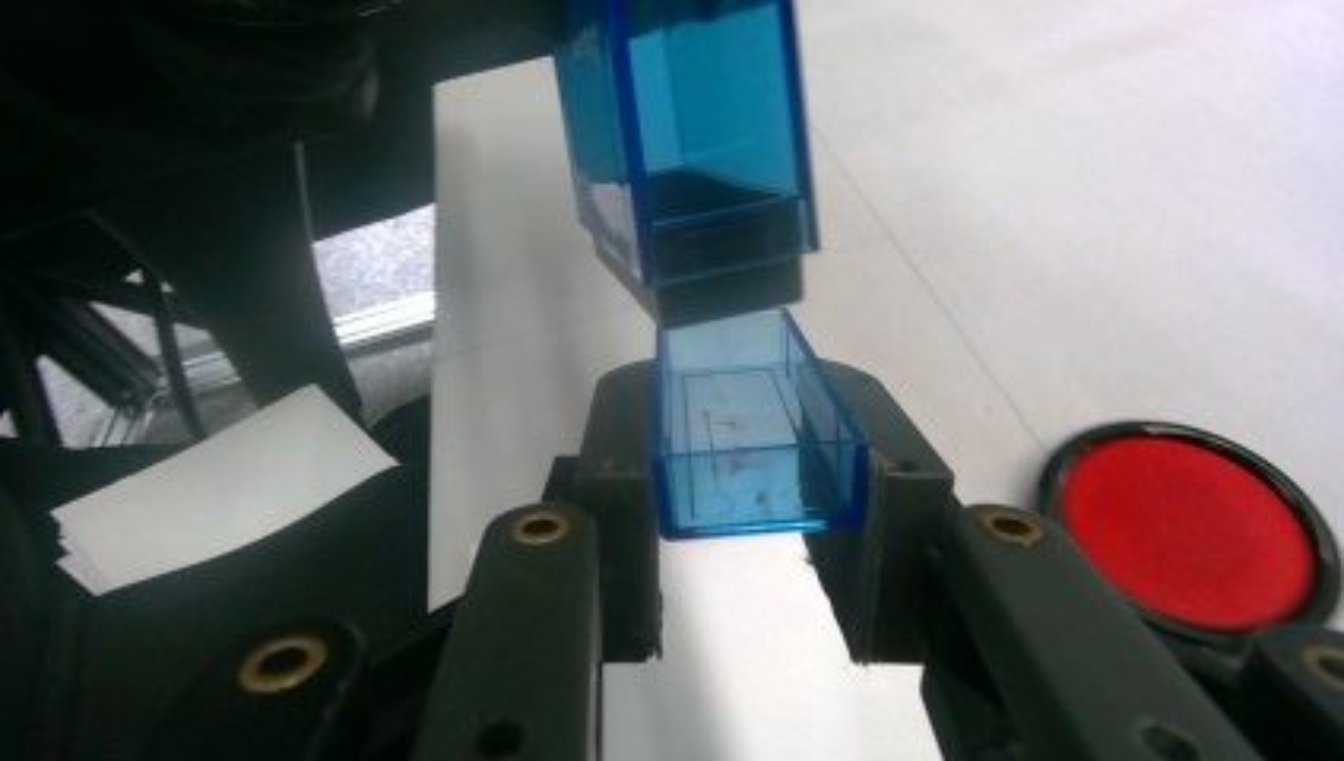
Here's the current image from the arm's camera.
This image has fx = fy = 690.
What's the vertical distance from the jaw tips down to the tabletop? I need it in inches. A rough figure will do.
~4 inches
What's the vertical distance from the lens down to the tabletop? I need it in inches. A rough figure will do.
~8 inches
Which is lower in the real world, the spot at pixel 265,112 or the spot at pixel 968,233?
The spot at pixel 968,233
